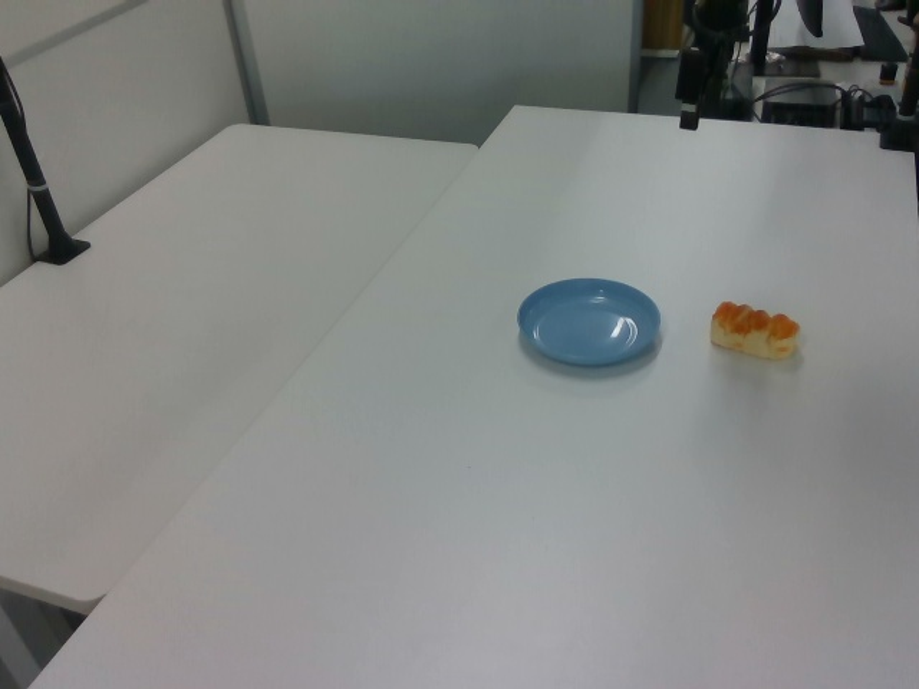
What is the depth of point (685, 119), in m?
1.06
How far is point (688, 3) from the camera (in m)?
1.00
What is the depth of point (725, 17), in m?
0.99
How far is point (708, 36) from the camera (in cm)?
100.4
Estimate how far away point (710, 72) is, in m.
1.03
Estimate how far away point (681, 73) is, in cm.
101.0
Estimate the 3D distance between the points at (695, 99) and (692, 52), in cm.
5.3
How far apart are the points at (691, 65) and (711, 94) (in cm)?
13.8
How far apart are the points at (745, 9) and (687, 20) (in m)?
0.07
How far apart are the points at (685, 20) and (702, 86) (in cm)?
7.8
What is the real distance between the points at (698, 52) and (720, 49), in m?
0.05
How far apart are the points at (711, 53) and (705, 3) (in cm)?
6.0
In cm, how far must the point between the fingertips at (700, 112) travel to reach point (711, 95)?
4.4
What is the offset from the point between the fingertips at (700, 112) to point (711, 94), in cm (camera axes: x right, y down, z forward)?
2.1, -3.0, 2.4
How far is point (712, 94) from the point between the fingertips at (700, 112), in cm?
4.4
